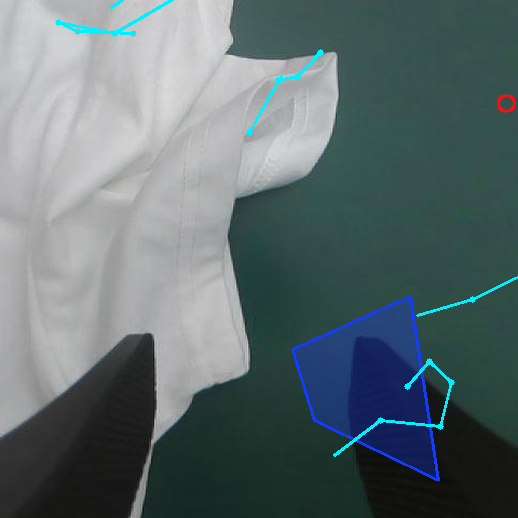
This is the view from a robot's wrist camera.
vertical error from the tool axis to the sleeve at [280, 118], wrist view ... 37 millimeters up
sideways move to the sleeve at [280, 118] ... 13 millimeters to the right
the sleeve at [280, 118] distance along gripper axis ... 143 millimeters
